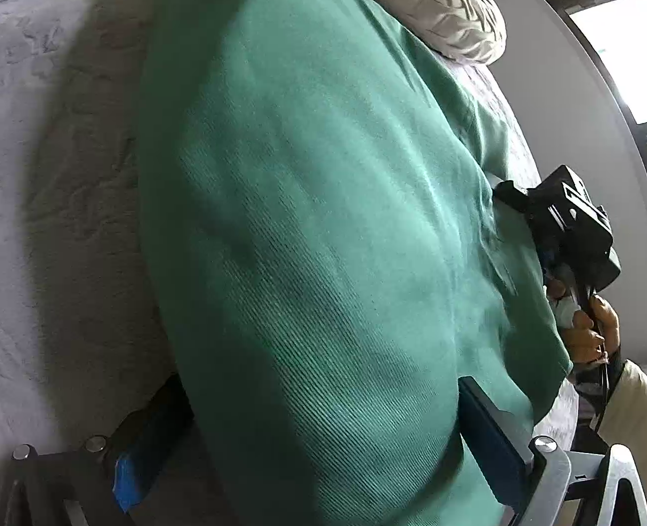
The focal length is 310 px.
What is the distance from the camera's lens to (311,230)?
0.068 m

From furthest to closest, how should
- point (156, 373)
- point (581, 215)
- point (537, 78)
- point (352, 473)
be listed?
point (537, 78) → point (581, 215) → point (156, 373) → point (352, 473)

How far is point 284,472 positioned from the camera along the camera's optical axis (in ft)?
0.191

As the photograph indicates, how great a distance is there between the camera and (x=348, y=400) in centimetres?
6.3

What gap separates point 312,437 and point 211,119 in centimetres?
7.8

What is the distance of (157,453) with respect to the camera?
0.066 meters

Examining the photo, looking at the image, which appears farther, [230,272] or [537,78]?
[537,78]

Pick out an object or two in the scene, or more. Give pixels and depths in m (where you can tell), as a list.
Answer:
- grey bedspread (19,198)
- green garment (319,228): 0.069 m

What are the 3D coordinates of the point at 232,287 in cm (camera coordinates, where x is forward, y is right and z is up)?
(6.3, -1.9, -0.5)

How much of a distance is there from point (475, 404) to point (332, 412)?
2.09 inches

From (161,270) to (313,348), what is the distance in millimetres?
40

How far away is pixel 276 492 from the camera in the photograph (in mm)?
58

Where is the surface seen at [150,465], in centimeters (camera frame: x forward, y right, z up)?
(6.2, -4.8, -5.5)

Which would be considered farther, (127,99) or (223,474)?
(127,99)

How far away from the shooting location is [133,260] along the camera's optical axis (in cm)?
8.5

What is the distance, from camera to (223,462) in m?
0.063

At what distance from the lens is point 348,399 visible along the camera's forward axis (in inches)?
2.50

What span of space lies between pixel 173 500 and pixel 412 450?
0.257 feet
